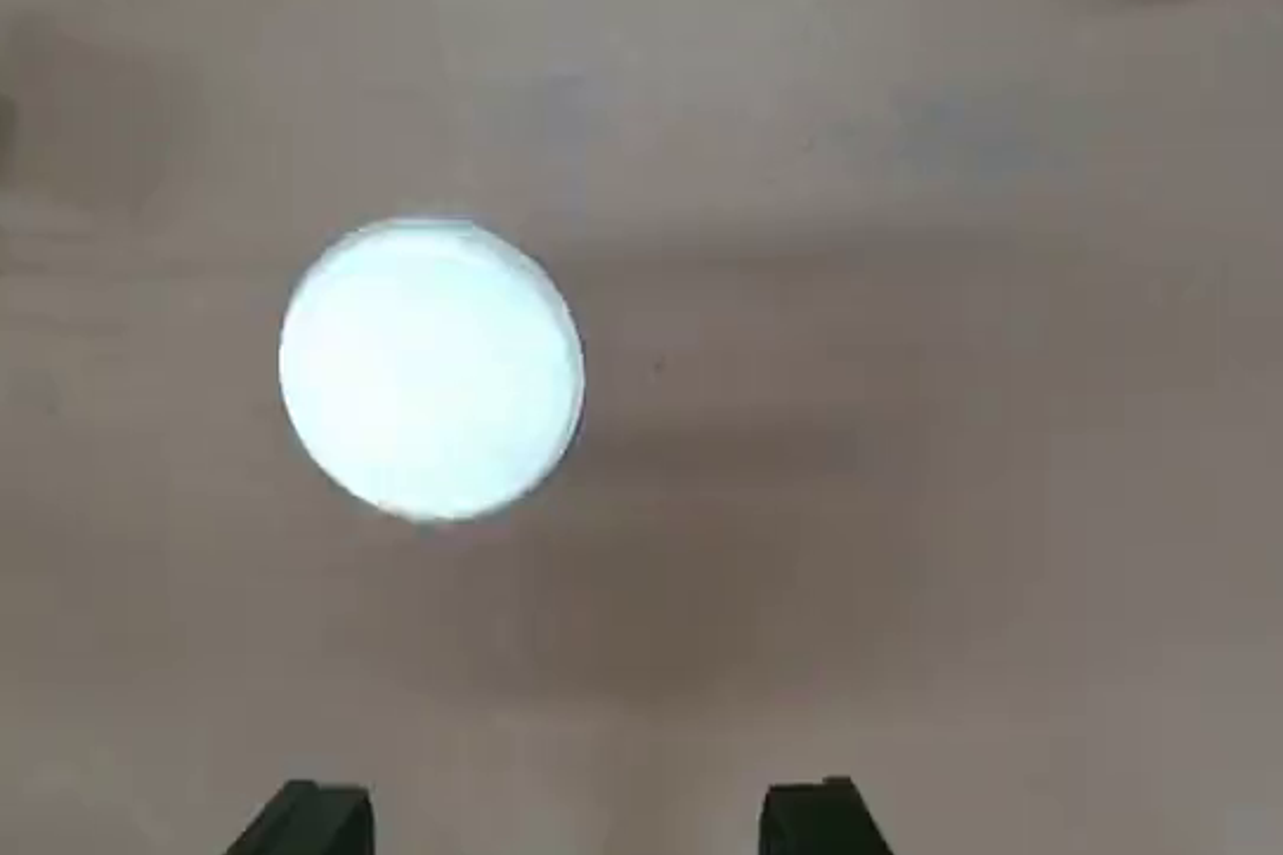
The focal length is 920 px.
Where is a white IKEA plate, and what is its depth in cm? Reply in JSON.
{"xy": [433, 367], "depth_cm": 52.2}
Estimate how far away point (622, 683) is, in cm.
64.1
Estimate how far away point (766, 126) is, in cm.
49.5
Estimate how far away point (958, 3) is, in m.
0.470
